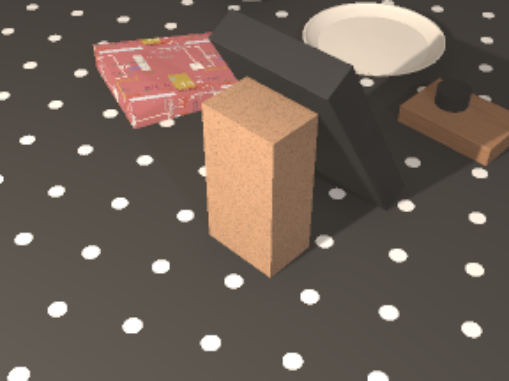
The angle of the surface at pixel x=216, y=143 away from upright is 0°.
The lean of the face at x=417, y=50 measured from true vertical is 89°.
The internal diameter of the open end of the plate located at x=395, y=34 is 6 inches.
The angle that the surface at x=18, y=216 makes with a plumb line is 90°.
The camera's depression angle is 42°.
